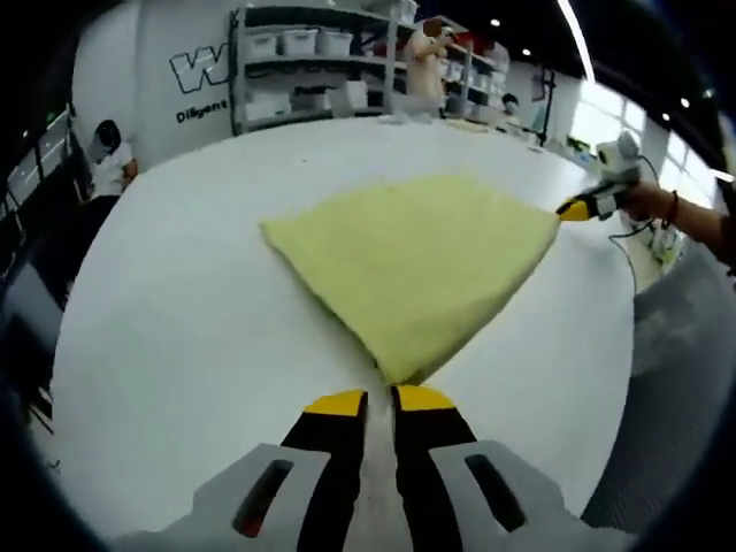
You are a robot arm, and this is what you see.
The white worktop seen at <173, 332> is how far from the camera?
[A] 14.0 cm
[B] 28.3 cm
A
The yellow garment seen at <419, 271> is how far from the camera?
[A] 27.7 cm
[B] 19.5 cm
[C] 39.3 cm
B
Pixel <209, 151> is how far from the camera?
[A] 508.1 cm
[B] 58.5 cm
[C] 247.3 cm
[D] 120.3 cm
B
Pixel <538, 173> is how far from the camera?
[A] 29.4 cm
[B] 57.9 cm
B
